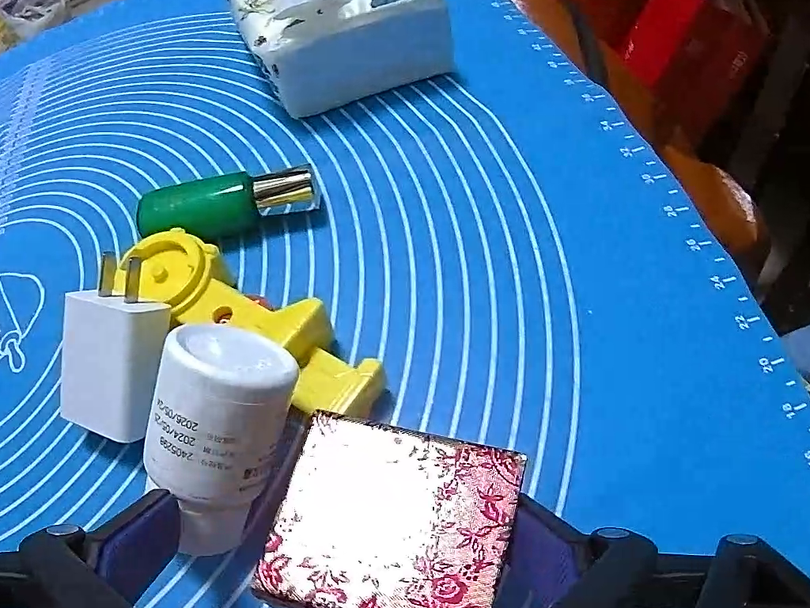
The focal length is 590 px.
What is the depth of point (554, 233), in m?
0.224
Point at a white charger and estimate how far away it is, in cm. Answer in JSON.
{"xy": [112, 337], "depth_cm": 18.4}
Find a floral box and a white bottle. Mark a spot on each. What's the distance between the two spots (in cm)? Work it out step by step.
Floral box: pixel (389, 537), depth ≈ 14.1 cm
White bottle: pixel (226, 384), depth ≈ 13.6 cm
Offset across the image ≈ 5.4 cm
Depth offset = 14.1 − 13.6 = 0.5 cm
Total distance = √(offset across the image² + depth offset²) = √(5.4² + 0.5²) = 5.4 cm
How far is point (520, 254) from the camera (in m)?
0.222
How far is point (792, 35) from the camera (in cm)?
40.3
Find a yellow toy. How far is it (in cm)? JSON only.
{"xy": [183, 270], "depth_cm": 21.8}
